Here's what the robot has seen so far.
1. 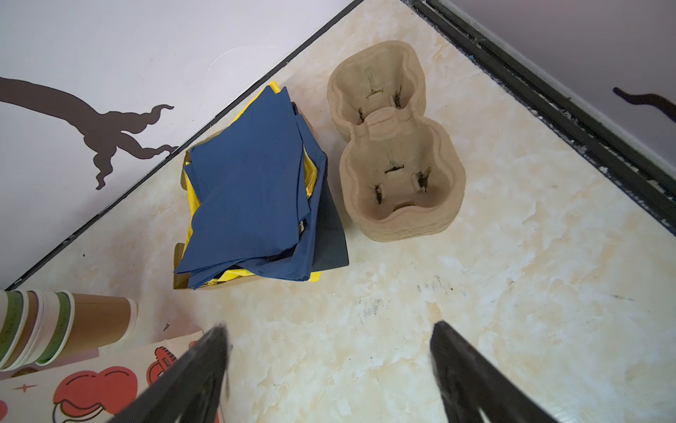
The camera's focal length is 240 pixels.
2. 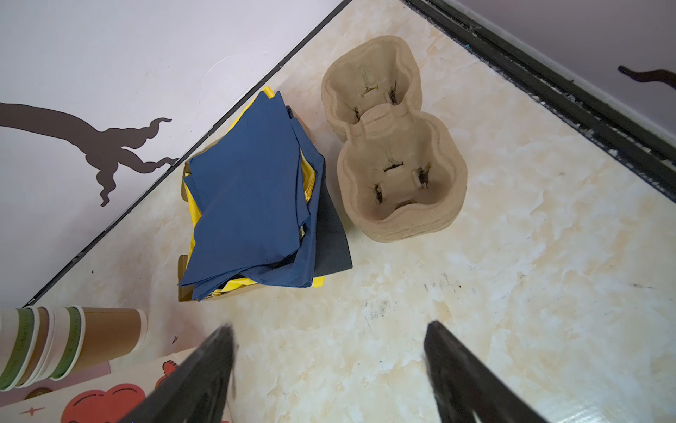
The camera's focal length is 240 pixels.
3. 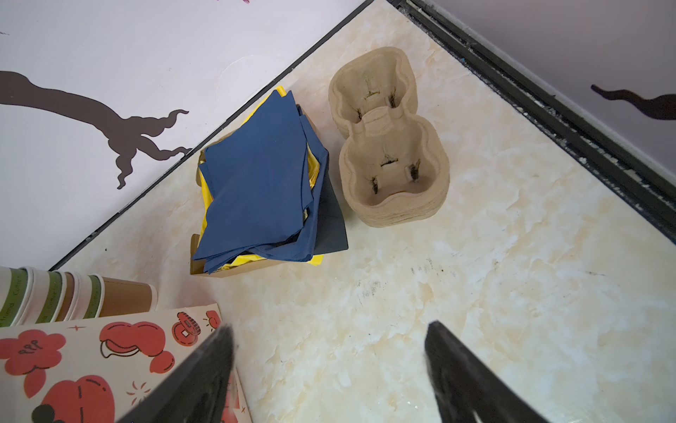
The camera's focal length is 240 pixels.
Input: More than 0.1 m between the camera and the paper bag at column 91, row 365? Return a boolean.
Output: True
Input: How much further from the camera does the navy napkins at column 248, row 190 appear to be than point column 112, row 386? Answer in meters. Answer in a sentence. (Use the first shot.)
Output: With point column 112, row 386 set to zero depth, the navy napkins at column 248, row 190 sit at 0.113 m.
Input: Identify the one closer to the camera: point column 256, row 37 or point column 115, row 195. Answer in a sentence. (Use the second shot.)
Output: Between point column 256, row 37 and point column 115, row 195, the one that comes first in depth is point column 256, row 37.
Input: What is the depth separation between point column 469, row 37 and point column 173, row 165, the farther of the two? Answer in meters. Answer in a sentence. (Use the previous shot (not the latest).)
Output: The distance from the camera to point column 173, row 165 minus the distance to point column 469, row 37 comes out to 0.191 m.
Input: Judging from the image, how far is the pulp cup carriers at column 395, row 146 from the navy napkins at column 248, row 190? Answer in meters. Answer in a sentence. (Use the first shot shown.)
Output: The pulp cup carriers at column 395, row 146 and the navy napkins at column 248, row 190 sit about 0.200 m from each other.
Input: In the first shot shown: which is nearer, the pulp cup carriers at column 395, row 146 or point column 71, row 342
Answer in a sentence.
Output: In the depth comparison of the pulp cup carriers at column 395, row 146 and point column 71, row 342, the closer one is the pulp cup carriers at column 395, row 146.
